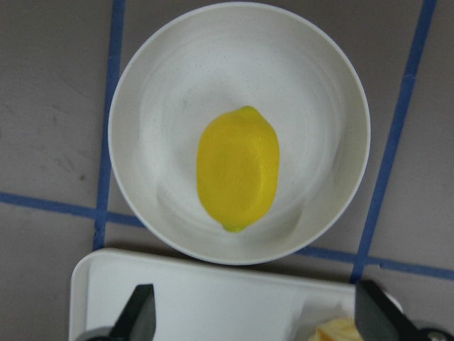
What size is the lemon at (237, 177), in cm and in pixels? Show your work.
Real span ≈ 8.7 cm
Edges: (237, 109), (237, 231)
Span in pixels = 231 - 109 = 122 px
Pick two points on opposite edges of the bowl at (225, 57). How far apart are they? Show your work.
Real span ≈ 19.8 cm
Edges: (108, 133), (369, 133)
Span in pixels = 369 - 108 = 261 px
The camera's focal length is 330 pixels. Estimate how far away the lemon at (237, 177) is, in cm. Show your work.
Distance from the camera = focal length · real span / span in pixels = 330 · 8.7 / 122 = 23.5 cm
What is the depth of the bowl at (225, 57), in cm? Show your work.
Distance from the camera = focal length · real span / span in pixels = 330 · 19.8 / 261 = 25.0 cm
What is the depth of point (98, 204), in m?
0.29
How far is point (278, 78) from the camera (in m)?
0.26
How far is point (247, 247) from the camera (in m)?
0.28
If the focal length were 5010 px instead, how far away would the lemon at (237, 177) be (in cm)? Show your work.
Distance from the camera = focal length · real span / span in pixels = 5010 · 8.7 / 122 = 357.3 cm
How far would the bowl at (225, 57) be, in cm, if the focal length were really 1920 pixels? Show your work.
Distance from the camera = focal length · real span / span in pixels = 1920 · 19.8 / 261 = 145.7 cm
